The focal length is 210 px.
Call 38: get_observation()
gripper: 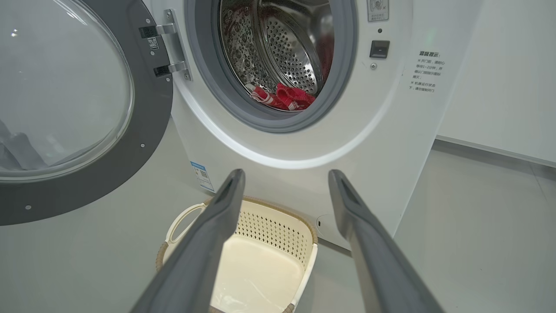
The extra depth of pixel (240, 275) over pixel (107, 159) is 10 centimetres.
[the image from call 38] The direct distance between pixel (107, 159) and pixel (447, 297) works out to 74 centimetres.
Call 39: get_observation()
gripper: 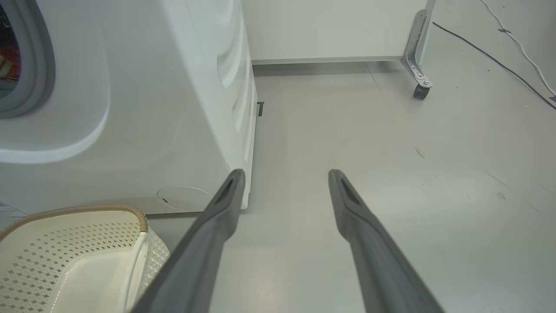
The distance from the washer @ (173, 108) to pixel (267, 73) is 68 centimetres.
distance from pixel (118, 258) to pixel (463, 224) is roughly 72 centimetres
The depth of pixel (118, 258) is 42 centimetres.
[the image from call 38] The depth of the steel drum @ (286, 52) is 69 centimetres.
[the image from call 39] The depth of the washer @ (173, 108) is 25 centimetres.
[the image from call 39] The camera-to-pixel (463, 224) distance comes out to 44 centimetres.
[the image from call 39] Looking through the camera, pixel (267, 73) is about 86 centimetres away.
